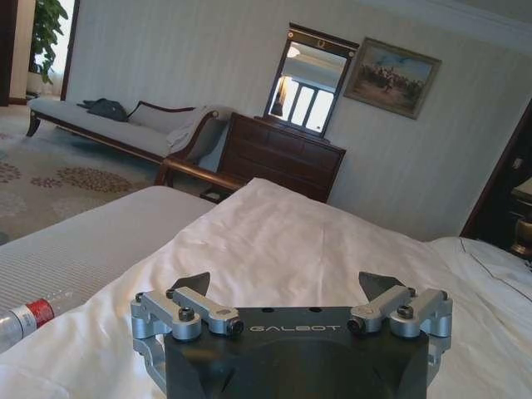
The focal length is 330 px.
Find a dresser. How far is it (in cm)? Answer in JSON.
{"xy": [302, 162], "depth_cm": 320.3}
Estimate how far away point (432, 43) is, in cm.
322.7
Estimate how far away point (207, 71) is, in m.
3.563
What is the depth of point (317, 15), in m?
3.303
